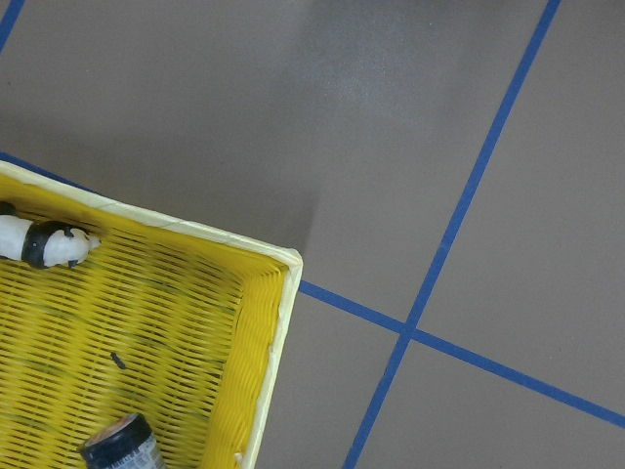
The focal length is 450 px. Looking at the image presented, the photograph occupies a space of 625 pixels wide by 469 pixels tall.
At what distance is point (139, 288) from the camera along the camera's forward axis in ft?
1.18

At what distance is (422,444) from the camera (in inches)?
15.51

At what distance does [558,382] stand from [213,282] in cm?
31.8

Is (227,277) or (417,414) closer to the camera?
(227,277)

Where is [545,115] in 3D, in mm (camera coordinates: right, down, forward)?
(206, -104, 398)

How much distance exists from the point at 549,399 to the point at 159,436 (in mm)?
339

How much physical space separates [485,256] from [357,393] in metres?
0.16

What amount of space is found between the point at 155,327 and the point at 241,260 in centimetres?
10.1

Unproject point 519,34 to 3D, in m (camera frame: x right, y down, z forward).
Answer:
(0.181, -0.174, 0.394)

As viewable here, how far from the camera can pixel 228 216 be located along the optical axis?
37.7 cm

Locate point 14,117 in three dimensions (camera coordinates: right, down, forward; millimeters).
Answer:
(-240, -93, 361)

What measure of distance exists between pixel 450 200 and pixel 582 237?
12.6 cm

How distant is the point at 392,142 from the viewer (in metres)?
0.39

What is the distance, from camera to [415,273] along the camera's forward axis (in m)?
0.39

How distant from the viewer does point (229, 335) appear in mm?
362

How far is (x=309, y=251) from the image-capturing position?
1.257ft

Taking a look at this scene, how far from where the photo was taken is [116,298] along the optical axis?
0.36 m

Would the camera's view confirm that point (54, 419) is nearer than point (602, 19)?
Yes

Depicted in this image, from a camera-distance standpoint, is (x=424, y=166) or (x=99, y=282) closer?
(x=99, y=282)

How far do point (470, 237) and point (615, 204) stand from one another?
13.9 centimetres

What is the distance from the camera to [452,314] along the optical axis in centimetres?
39.5
